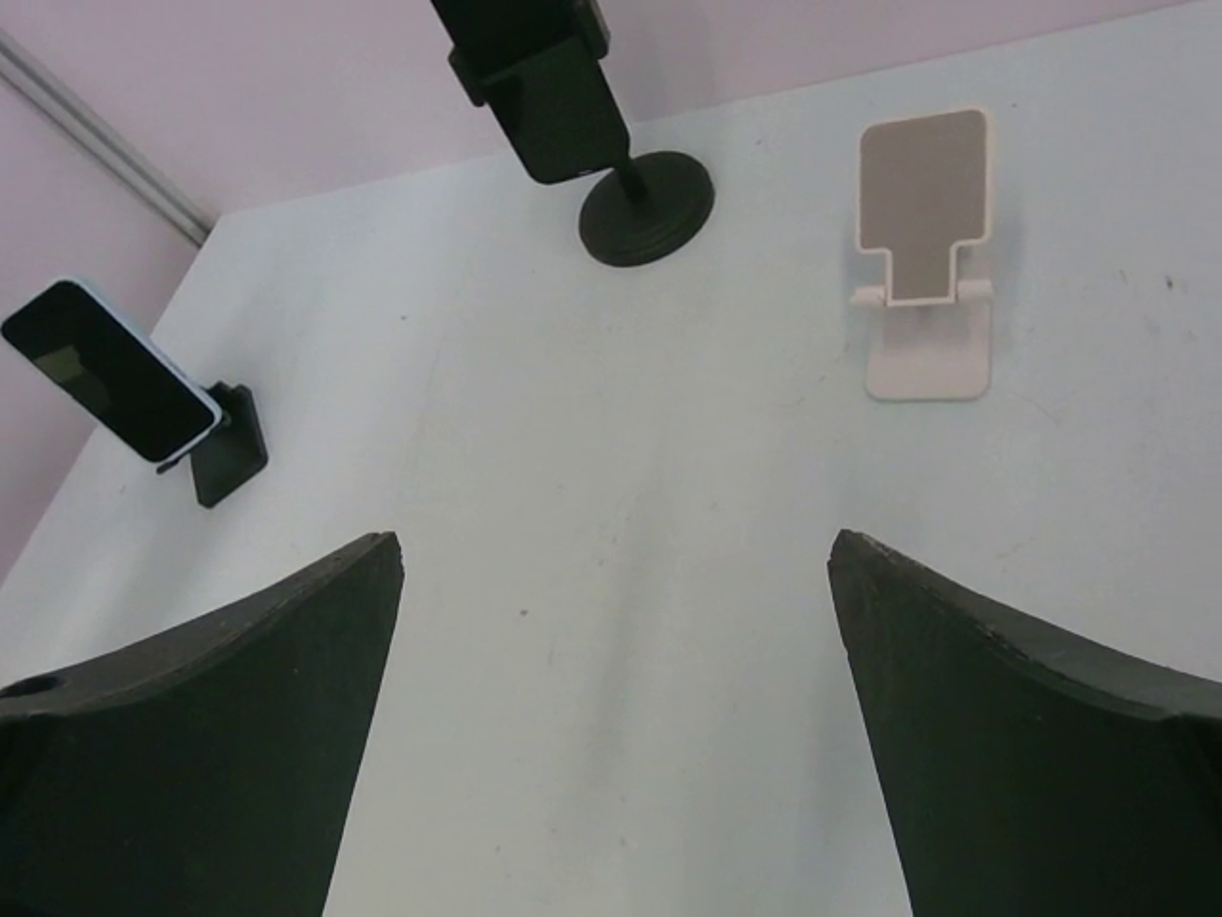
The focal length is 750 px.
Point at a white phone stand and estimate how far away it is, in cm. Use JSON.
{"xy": [927, 167], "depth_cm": 37.3}
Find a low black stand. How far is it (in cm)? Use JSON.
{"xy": [652, 205], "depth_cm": 57.8}
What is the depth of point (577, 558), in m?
0.465
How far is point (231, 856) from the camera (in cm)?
8.6
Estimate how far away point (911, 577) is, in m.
0.113
